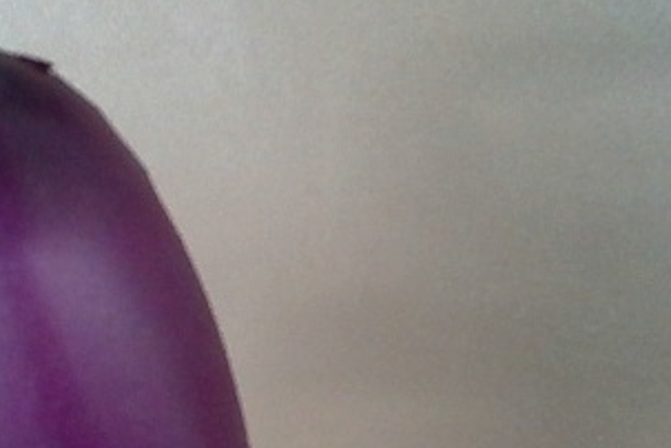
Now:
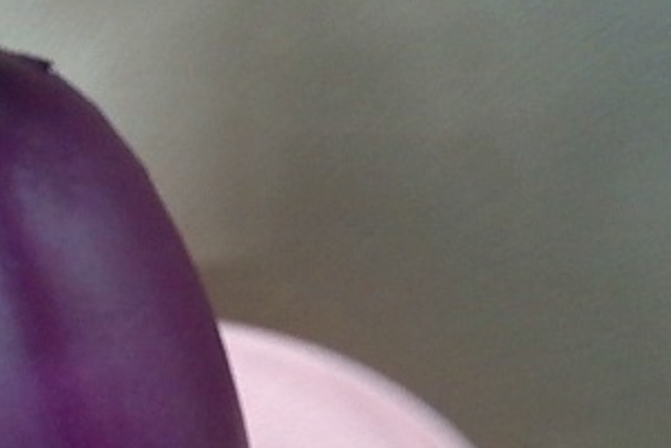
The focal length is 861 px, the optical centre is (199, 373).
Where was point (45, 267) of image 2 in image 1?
moved
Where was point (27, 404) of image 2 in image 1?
moved
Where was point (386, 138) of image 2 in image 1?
out of view
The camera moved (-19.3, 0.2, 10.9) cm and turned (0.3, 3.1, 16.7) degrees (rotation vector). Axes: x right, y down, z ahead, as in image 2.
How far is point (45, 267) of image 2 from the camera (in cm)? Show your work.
Same point in image 1: it moved, so can't triangulate
Estimated depth ≈ 8.4 cm
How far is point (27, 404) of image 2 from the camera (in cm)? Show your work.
Same point in image 1: it moved, so can't triangulate
Estimated depth ≈ 8.9 cm
